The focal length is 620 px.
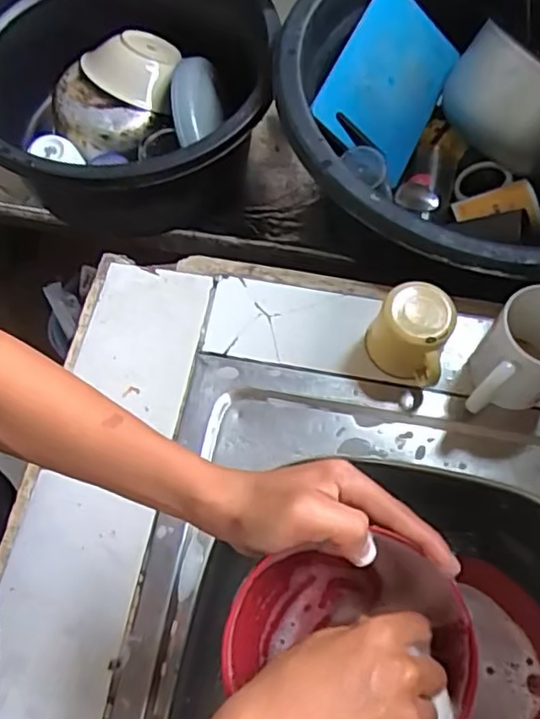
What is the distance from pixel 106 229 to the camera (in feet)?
2.914

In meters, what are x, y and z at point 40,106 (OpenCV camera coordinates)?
(-0.345, -0.380, 0.942)

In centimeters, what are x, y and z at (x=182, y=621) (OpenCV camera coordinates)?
(-7.4, 22.0, 51.6)

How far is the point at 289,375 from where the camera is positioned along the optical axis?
61.5 cm

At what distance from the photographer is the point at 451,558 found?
35.5 cm

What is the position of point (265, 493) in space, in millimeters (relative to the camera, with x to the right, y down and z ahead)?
(-2, 78, 361)

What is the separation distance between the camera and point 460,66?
32.34 inches

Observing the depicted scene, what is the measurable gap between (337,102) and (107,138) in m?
0.328

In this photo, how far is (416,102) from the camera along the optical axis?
0.840 meters

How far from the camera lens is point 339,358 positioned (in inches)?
24.57

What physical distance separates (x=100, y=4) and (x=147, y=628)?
845 millimetres

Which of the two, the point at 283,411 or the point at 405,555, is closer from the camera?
the point at 405,555

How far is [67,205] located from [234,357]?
0.413 metres

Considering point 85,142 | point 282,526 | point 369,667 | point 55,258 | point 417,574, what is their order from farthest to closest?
1. point 55,258
2. point 85,142
3. point 417,574
4. point 282,526
5. point 369,667

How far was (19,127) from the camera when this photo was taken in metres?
0.960

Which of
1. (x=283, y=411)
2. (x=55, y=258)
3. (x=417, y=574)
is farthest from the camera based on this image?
(x=55, y=258)

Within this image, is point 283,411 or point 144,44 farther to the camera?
point 144,44

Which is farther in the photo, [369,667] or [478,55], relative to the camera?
[478,55]

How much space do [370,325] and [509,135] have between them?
1.173 ft

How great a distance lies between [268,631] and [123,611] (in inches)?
6.70

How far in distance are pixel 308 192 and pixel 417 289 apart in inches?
16.07

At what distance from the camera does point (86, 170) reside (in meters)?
0.697

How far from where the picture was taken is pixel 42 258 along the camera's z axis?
1234 mm
